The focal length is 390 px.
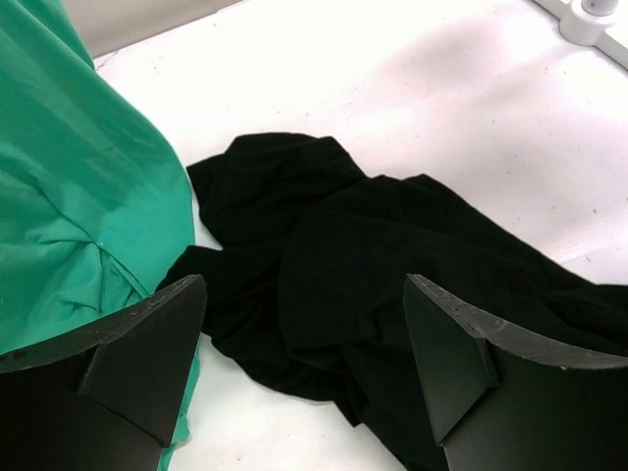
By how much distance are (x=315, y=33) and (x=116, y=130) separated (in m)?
0.28

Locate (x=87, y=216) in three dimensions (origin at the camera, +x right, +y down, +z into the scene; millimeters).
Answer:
(-227, -24, 377)

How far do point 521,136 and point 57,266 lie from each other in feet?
1.55

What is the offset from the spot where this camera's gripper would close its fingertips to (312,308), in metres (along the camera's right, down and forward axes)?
(0.003, 0.030, 0.116)

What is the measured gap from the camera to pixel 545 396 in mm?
57

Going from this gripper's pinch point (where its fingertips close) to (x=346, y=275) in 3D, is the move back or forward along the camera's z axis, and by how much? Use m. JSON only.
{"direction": "forward", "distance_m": 0.119}

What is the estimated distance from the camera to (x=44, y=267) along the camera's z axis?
0.34 meters

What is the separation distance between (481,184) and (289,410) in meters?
0.28

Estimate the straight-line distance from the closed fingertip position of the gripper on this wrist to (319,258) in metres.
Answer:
0.13

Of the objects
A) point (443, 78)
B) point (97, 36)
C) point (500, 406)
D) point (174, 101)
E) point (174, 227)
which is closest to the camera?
point (500, 406)

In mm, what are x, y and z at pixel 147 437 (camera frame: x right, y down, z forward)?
(-44, 51, 100)

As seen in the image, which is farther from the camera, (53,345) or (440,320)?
(440,320)

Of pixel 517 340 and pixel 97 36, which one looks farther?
pixel 97 36

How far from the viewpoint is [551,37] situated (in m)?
0.44

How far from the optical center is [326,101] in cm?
44.5

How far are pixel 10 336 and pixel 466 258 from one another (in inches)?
14.68

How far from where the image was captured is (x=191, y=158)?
438mm

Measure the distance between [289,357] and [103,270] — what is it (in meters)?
0.21

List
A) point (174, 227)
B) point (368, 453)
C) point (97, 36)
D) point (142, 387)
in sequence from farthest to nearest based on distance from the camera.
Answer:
1. point (97, 36)
2. point (174, 227)
3. point (368, 453)
4. point (142, 387)

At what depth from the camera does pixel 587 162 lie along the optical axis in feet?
1.22

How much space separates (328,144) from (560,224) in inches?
8.97

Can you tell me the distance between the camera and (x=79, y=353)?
0.07 m

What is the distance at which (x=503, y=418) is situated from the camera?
70 millimetres

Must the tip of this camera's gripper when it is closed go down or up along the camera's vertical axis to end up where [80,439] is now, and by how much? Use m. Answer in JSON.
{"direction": "down", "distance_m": 0.022}

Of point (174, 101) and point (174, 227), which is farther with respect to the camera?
point (174, 101)

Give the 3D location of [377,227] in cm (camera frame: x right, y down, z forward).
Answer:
(4.4, -1.0, 28.3)

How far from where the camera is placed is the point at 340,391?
0.31 meters
